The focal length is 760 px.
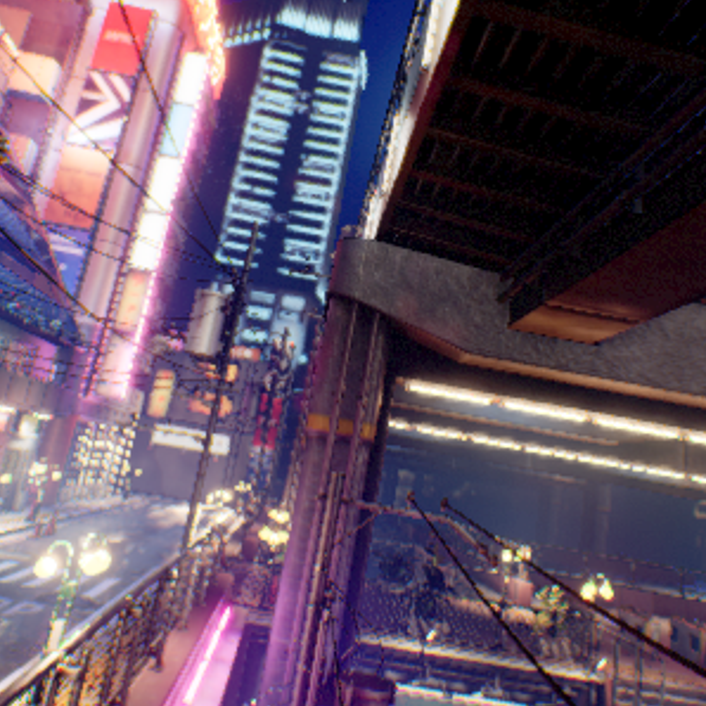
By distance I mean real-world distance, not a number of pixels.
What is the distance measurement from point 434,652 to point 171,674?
469 inches

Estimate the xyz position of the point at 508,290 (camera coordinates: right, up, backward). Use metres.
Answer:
(3.46, 1.47, -16.78)

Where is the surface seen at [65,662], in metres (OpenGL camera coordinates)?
(-2.24, -2.35, -6.34)

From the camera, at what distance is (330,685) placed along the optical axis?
11.9 meters

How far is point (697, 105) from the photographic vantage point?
28.8 ft

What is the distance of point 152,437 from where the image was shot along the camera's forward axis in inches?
2509

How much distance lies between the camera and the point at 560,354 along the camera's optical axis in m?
17.7

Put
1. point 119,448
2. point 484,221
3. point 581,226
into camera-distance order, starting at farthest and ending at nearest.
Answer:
point 119,448 > point 484,221 > point 581,226

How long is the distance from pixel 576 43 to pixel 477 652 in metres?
17.0

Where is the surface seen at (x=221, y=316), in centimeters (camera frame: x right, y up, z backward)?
(-332, 102, -1928)

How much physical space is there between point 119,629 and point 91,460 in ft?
127

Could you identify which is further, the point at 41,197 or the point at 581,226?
the point at 41,197

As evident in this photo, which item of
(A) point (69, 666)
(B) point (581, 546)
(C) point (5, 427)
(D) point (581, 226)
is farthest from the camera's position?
(B) point (581, 546)

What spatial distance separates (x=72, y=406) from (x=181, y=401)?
2903 cm

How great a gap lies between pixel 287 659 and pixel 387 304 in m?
7.76

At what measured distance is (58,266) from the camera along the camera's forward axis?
3611cm

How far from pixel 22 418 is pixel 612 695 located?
24327mm

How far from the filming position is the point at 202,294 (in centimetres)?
1918

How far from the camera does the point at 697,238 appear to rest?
1034 centimetres

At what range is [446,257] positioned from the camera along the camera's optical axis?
18819 millimetres

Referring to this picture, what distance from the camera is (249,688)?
827 inches

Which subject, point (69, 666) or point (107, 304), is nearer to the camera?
point (69, 666)

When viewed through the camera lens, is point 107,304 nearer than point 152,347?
No
